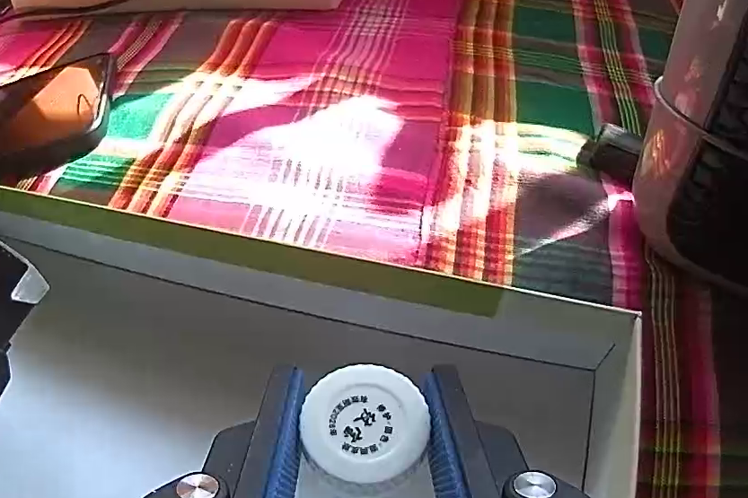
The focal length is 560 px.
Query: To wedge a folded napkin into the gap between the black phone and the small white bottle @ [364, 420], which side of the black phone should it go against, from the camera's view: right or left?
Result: right
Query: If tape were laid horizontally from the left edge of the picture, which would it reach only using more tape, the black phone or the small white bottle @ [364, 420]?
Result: the small white bottle
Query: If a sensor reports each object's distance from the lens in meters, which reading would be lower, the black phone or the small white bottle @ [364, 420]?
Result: the small white bottle
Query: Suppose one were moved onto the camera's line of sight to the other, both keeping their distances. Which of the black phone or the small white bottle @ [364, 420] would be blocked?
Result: the black phone
